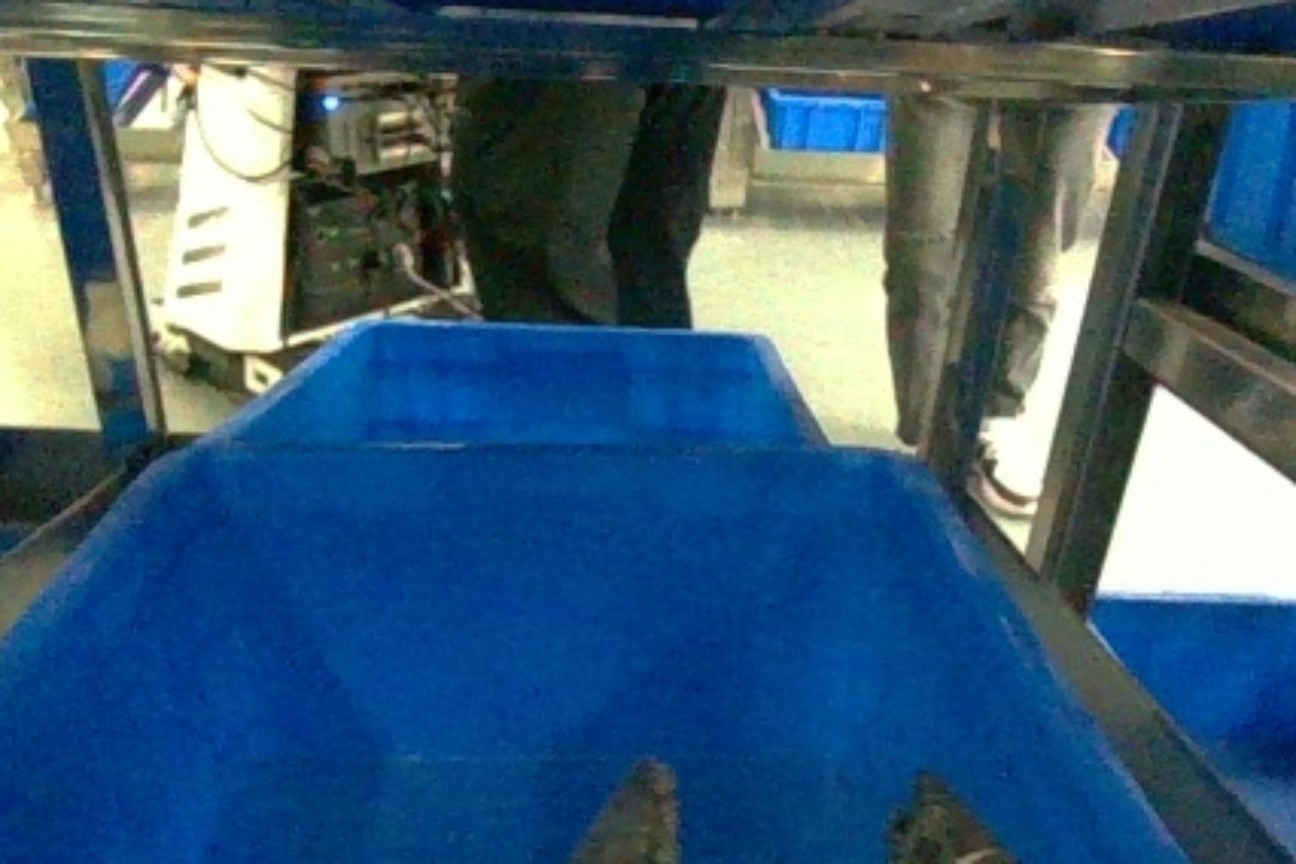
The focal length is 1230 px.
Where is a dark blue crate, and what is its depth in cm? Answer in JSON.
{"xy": [397, 378], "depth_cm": 97.6}
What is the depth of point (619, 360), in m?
0.993
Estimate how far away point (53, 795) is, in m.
0.376
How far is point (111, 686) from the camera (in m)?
0.421
